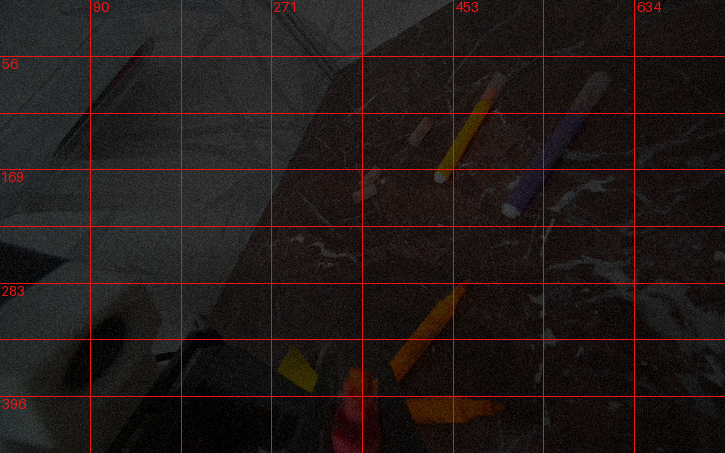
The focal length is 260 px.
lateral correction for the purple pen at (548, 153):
right
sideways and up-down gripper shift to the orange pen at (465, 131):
right by 12.9 centimeters, then up by 5.0 centimeters
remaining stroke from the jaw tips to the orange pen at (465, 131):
23.8 centimeters
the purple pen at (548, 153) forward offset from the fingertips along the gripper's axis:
15.2 centimeters
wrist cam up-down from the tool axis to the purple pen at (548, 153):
up by 4.4 centimeters
